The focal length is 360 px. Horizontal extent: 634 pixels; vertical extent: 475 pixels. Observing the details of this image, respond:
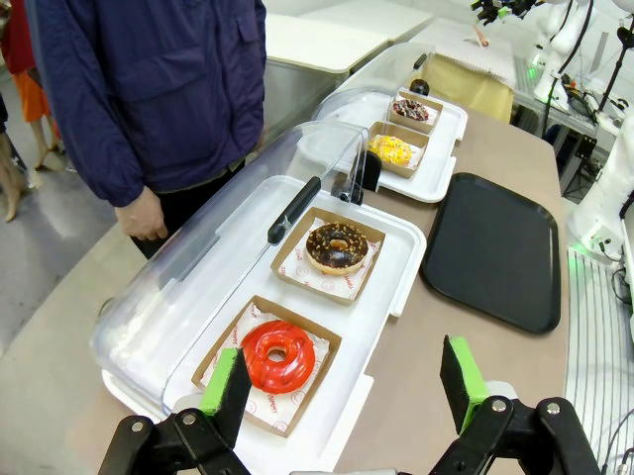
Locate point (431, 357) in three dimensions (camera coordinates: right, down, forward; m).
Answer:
(0.156, 0.157, 0.456)

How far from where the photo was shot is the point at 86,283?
141.1 cm

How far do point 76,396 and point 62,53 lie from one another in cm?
125.8

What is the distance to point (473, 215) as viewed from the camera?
2.147 ft

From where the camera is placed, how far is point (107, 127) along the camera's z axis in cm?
44.2

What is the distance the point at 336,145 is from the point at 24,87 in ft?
7.90

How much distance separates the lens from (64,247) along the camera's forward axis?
1566 mm

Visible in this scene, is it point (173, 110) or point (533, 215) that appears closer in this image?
point (173, 110)

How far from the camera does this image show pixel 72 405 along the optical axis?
3.428 ft

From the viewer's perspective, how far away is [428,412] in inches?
15.90

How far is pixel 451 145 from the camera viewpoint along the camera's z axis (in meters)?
0.78

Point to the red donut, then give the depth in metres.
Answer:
[278, 357], 0.418 metres

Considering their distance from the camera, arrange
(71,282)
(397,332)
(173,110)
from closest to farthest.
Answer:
(397,332) → (173,110) → (71,282)

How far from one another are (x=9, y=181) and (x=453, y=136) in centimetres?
240.4

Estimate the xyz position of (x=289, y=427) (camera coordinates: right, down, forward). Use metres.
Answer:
(-0.031, 0.211, 0.372)

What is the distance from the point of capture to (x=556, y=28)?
105.5 cm

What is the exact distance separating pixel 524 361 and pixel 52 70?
2.580ft

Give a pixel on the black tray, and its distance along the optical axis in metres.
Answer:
[492, 250], 0.597 metres

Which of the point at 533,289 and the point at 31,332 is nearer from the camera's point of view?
the point at 533,289
